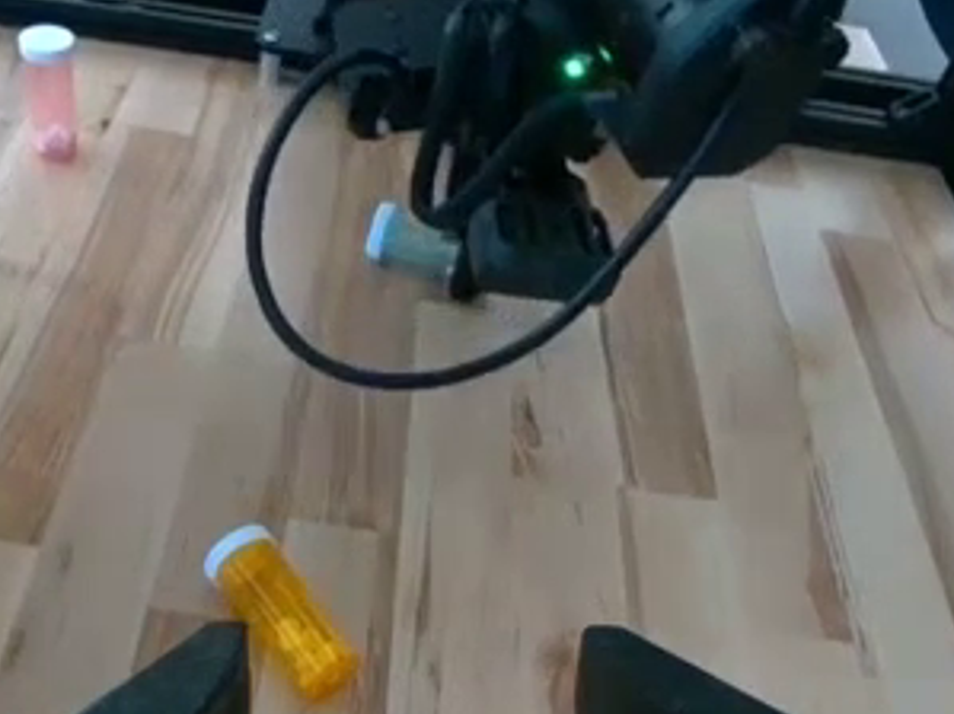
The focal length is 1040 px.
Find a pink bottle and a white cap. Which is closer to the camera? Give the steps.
Pink bottle: pixel (46, 39), depth ≈ 49.3 cm
White cap: pixel (250, 533), depth ≈ 35.9 cm
Compare the depths: 35.9 < 49.3
Closer to the camera: white cap
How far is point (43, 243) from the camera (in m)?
0.487
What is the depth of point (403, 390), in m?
0.446
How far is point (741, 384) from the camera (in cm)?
47.4
